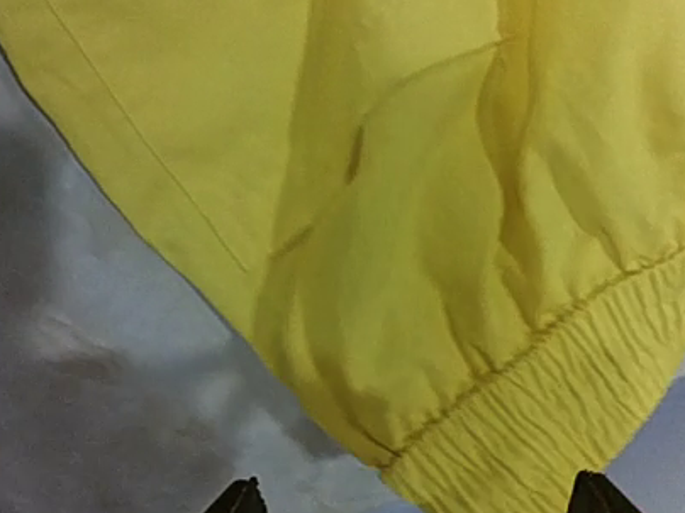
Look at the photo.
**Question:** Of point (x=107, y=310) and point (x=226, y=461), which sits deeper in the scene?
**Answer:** Point (x=226, y=461)

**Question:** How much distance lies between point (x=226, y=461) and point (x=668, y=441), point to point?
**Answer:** Around 11.7 inches

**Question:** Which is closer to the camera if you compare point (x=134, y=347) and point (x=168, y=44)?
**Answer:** Point (x=168, y=44)

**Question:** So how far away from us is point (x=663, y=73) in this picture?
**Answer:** Around 5.5 inches

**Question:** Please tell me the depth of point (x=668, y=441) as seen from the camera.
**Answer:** Around 13.4 inches

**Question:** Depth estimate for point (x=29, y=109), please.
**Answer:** Around 6.1 inches

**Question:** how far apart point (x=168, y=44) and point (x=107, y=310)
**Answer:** Around 3.5 inches

